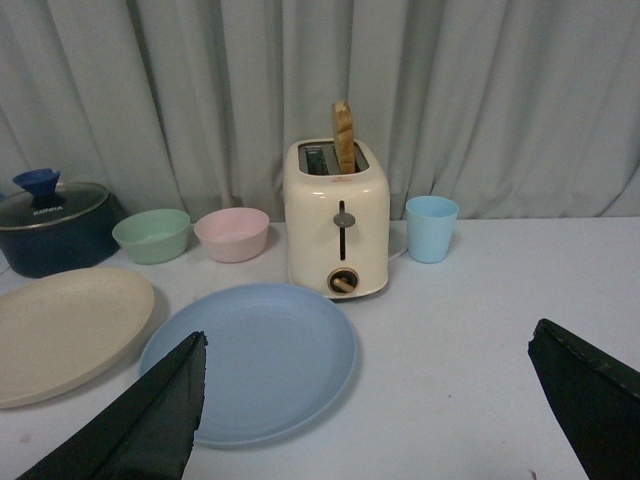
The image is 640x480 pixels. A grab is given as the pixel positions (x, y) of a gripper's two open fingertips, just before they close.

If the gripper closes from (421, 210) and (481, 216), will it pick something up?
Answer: No

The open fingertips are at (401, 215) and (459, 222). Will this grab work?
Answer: Yes

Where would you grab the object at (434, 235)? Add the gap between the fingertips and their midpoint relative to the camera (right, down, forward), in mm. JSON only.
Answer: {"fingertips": [[399, 219], [460, 226]], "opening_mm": 90, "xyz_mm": [163, -33, 596]}

